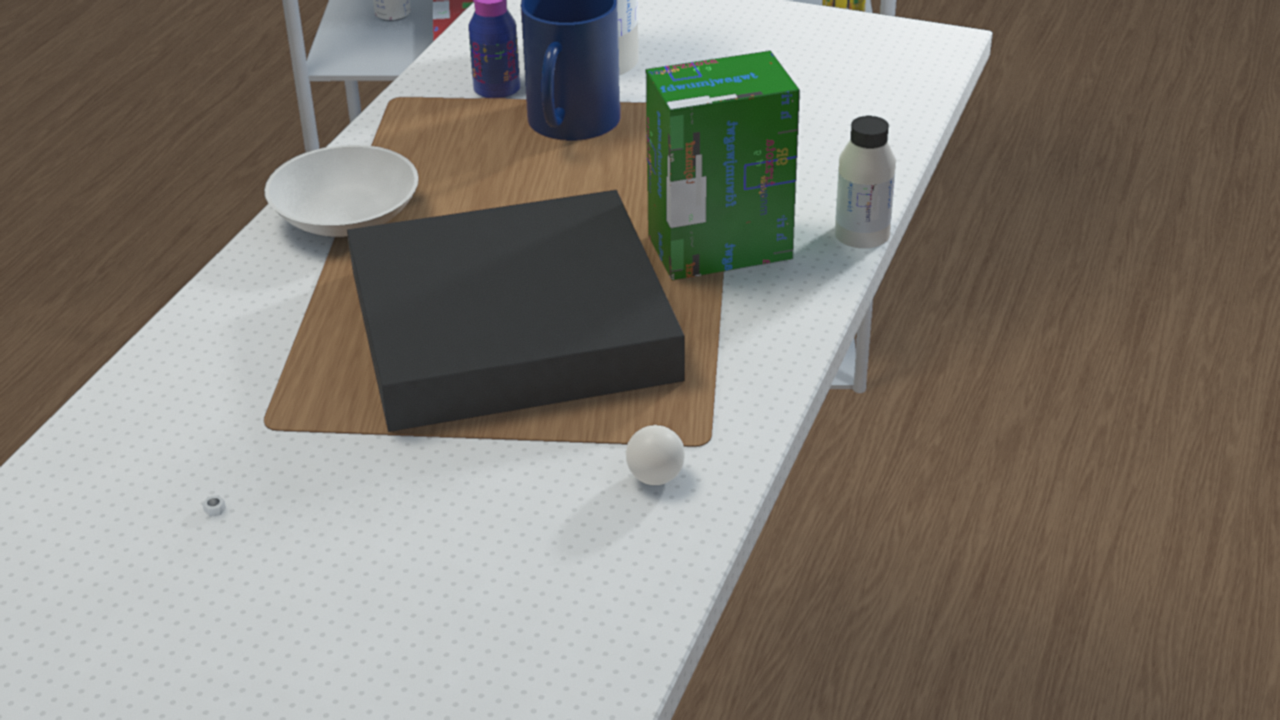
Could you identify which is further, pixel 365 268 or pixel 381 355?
pixel 365 268

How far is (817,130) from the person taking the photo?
61.45 inches

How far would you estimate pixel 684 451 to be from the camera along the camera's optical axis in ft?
3.869

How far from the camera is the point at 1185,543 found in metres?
2.477

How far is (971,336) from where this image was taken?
287.3 centimetres

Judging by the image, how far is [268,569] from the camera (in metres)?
1.129

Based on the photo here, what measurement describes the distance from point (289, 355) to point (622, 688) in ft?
1.358

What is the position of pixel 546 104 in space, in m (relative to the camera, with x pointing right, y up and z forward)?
(-0.079, 0.216, 1.489)

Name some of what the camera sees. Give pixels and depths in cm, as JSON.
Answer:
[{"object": "nut", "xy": [213, 502], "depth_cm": 117.7}, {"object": "bottle", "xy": [494, 50], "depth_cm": 158.3}]

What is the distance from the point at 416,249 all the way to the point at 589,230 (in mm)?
134

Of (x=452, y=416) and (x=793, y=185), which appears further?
(x=793, y=185)

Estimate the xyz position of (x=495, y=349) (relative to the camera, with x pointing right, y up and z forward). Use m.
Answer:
(-0.102, 0.007, 1.238)

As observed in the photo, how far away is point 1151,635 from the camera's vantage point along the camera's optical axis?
7.672 feet

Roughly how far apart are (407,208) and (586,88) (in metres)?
0.191

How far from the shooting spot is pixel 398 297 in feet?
4.234

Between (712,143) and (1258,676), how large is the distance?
135.0 cm

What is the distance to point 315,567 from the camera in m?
1.130

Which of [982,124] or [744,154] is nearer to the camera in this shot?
[744,154]
